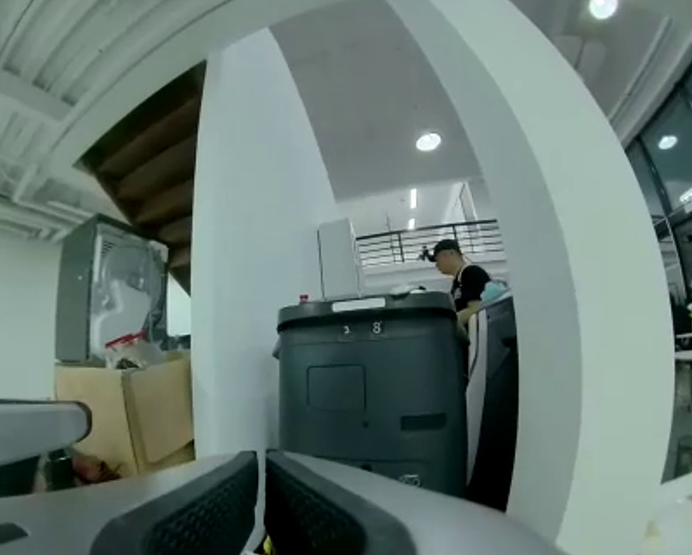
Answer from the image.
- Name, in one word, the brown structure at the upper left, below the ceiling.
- stairs
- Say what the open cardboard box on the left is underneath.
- a grey appliance-like cabinet
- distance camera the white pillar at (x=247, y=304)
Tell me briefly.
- Maybe 0.88 m.
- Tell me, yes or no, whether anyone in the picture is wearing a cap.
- yes
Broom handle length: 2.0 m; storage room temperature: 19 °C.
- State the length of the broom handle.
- 2.0 m
